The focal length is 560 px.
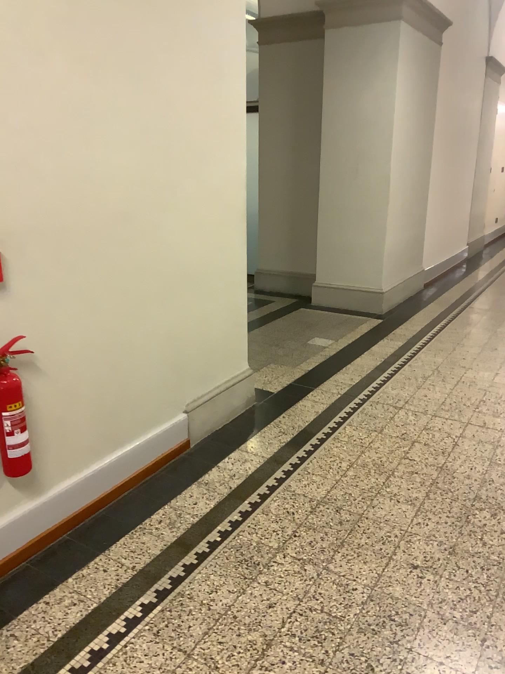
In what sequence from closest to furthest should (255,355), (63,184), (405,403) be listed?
(63,184) < (405,403) < (255,355)

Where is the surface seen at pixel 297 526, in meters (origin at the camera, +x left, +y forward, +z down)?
(-0.20, 2.44, 0.86)

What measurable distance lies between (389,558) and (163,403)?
1.35 meters

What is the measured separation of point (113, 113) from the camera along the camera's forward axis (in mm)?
2346

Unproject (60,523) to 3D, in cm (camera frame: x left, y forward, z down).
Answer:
(82, 238, 83)

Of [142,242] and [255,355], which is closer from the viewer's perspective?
[142,242]

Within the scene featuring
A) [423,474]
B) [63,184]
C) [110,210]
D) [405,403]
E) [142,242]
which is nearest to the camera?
[63,184]

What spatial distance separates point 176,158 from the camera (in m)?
2.74

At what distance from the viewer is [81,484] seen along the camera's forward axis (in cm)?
248

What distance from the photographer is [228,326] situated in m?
3.44

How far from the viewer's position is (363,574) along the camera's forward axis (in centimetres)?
216

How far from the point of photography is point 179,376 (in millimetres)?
3037

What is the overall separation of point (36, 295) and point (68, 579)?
3.58ft

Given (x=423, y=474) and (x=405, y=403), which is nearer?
(x=423, y=474)

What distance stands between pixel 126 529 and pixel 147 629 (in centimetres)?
57

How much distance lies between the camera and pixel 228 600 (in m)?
2.03

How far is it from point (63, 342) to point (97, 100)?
100 centimetres

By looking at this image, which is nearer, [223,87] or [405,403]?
[223,87]

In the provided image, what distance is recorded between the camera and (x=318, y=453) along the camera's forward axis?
3059 millimetres

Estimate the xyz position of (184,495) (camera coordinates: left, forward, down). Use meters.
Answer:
(0.32, 2.67, 0.79)

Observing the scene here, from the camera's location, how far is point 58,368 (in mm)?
2301

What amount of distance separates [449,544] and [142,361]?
1609mm

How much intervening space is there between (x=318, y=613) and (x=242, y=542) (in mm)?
477
